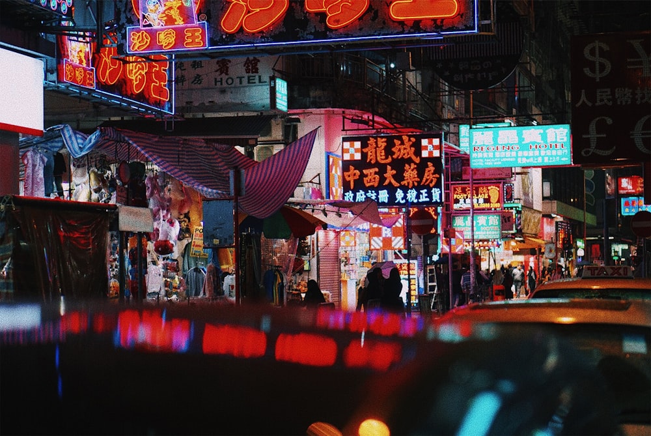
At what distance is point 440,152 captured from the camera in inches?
902

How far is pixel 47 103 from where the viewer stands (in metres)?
20.7

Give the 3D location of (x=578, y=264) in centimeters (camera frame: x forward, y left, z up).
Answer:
(4016, -1198, -219)

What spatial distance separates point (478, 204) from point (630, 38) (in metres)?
21.7

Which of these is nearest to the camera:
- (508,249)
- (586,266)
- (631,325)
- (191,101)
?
(631,325)

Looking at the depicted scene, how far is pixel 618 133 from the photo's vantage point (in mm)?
14336

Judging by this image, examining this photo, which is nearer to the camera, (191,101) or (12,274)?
(12,274)

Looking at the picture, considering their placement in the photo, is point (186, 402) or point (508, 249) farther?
point (508, 249)

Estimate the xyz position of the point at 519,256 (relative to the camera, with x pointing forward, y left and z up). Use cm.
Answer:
(5988, -1372, -271)

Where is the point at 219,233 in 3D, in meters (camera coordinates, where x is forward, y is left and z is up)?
(12.13, 1.52, -0.22)

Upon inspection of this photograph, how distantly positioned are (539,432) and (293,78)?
22.7 metres

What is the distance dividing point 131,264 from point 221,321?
1152cm

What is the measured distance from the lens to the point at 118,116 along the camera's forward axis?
75.7ft

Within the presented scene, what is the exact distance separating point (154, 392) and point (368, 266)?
27.3m

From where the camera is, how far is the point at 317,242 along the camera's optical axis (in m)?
25.7

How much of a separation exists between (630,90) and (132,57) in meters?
8.18

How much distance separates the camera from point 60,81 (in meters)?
13.8

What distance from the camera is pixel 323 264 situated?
26594mm

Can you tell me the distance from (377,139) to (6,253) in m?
14.3

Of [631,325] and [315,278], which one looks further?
[315,278]

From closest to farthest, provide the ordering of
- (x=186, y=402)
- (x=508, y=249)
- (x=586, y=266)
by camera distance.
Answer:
(x=186, y=402) → (x=586, y=266) → (x=508, y=249)

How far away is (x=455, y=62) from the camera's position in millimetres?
20188

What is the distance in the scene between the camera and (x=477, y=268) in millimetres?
35094
